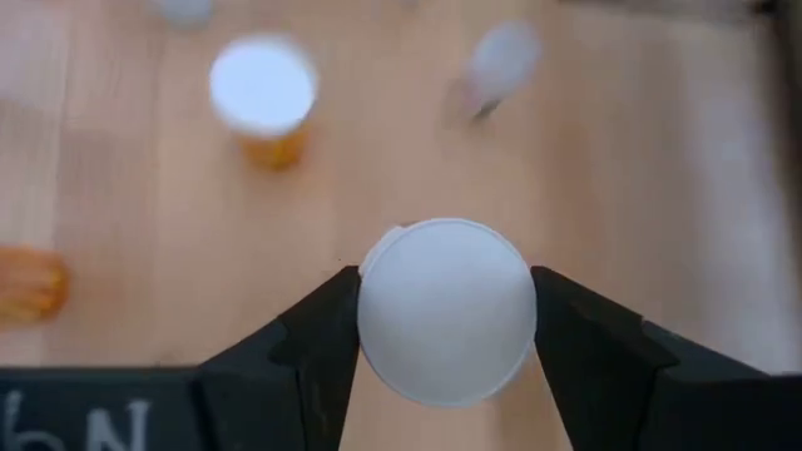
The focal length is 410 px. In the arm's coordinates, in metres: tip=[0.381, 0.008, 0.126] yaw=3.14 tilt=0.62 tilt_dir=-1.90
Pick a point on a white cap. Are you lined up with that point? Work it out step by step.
White cap: pixel (446, 313)
Where the gripper would land if lowered vertically: (438, 297)
Gap right in the picture: about -0.001 m
Gap up in the picture: about -0.004 m
Picture right, in the arm's axes = (cos(yaw), sin(yaw)) = (cos(3.14), sin(3.14)) = (-1.000, 0.002)
Picture up, in the arm's axes = (-sin(yaw), cos(yaw)) = (-0.002, -1.000)
Move = gap right * picture right + gap up * picture up = -0.001 * (-1.000, 0.002) + (-0.004) * (-0.002, -1.000) = (0.001, 0.004) m
Goal = tip + move = (0.381, 0.008) + (0.001, 0.004) = (0.382, 0.012) m
Distance to move = sqrt(0.001^2 + 0.004^2) = 0.004 m
Lined up (within 0.02 m)? 0.004 < 0.02, so yes
